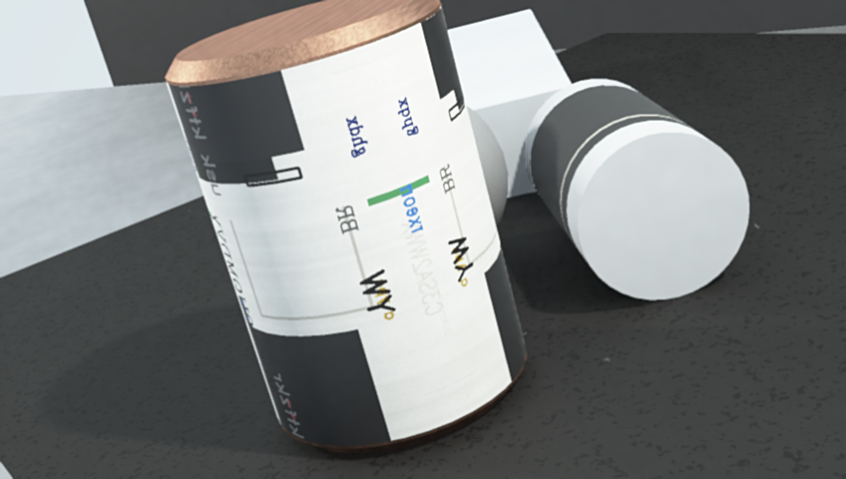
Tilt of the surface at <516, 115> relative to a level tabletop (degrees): 90
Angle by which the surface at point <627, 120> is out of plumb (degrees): 89
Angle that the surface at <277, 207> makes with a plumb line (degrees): 0
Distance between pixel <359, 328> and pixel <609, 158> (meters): 0.09
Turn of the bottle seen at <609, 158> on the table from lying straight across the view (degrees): 84
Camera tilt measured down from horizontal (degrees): 19
